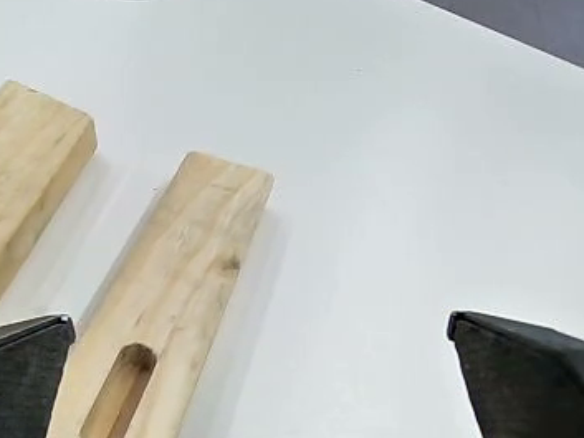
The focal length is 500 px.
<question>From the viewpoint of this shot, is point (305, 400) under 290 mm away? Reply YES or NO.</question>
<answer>YES</answer>
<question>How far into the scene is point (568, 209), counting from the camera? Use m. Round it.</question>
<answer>~0.29 m</answer>
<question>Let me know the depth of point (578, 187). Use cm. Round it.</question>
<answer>~31 cm</answer>
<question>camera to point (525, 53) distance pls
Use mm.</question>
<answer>~412 mm</answer>
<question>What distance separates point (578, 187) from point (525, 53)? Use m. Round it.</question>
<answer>~0.15 m</answer>
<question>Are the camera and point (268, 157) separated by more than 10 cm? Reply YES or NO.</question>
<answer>YES</answer>
